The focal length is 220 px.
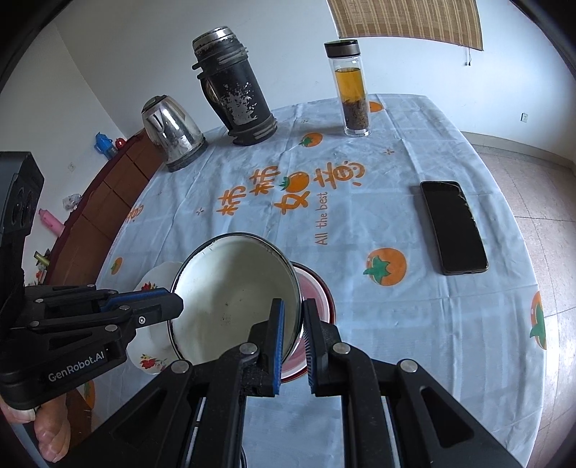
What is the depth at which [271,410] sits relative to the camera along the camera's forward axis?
203 mm

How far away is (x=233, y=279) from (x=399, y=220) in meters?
0.241

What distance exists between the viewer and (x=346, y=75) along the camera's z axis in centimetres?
32.0

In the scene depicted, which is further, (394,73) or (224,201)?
(394,73)

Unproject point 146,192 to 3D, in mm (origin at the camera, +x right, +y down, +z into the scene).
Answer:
(-481, -186, 611)

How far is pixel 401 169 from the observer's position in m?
0.339

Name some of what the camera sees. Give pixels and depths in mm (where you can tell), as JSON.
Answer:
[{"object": "glass tea bottle", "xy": [351, 90]}, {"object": "black phone", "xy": [453, 226], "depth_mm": 248}, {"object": "steel kettle", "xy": [172, 140], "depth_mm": 547}, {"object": "worn black thermos", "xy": [234, 90], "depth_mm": 403}]

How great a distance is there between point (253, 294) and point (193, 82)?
7.025ft

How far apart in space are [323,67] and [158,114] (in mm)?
1389

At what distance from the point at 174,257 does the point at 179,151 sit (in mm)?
386

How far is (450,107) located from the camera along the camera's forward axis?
1.198 meters

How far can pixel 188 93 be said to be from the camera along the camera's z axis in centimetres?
152.7

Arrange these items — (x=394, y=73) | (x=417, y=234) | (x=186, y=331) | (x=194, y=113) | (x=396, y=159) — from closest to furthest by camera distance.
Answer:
(x=186, y=331) → (x=417, y=234) → (x=396, y=159) → (x=394, y=73) → (x=194, y=113)

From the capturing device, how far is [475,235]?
9.02 inches

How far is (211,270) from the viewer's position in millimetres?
172

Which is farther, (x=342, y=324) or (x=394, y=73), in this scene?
(x=394, y=73)

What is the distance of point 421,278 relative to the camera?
237mm

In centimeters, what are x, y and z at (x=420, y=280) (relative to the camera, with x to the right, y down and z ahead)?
(15.9, 4.0, 23.6)
